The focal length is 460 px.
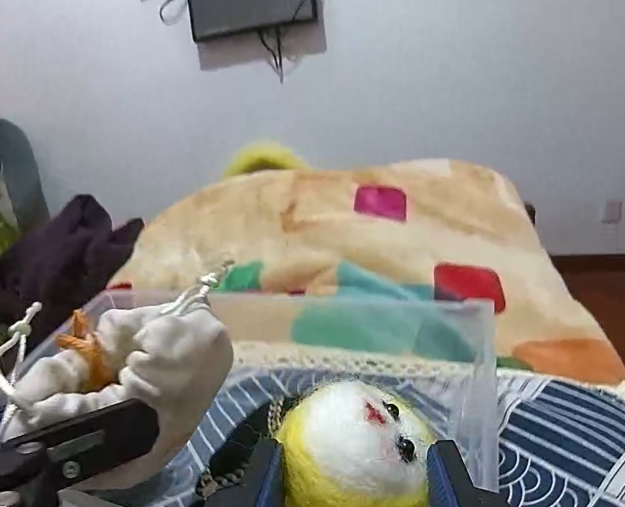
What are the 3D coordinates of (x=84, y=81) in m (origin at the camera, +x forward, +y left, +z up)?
(1.482, 0.832, 0.665)

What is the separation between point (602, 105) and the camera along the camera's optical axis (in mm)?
1364

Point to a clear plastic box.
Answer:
[478,370]

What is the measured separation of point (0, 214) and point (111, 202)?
0.450m

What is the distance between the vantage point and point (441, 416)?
0.257 m

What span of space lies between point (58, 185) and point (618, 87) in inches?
83.36

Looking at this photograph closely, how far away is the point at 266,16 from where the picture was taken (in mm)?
1306

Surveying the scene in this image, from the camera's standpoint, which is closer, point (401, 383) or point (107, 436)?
point (107, 436)

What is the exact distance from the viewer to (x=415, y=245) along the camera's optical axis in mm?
628

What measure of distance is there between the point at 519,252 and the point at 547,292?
14.1 centimetres

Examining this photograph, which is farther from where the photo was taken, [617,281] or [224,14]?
[617,281]

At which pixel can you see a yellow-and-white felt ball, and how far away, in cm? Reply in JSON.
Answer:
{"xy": [358, 467], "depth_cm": 9.7}

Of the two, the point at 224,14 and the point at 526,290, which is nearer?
the point at 526,290

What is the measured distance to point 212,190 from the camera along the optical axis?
86.9 cm

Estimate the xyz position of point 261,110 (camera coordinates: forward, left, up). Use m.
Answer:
(1.507, 0.174, 0.486)

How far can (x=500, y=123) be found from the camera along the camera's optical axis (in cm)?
144.8

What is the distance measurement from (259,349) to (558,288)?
1.328 feet

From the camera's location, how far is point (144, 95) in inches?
59.10

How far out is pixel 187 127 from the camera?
1.544 metres

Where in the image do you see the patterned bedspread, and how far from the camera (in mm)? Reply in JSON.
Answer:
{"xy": [575, 482], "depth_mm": 183}
